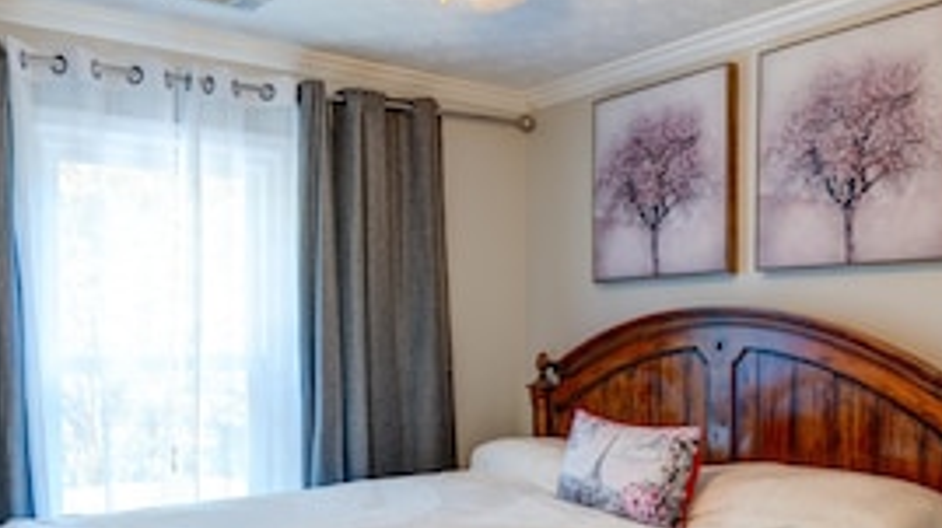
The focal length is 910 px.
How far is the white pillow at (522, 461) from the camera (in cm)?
340.2
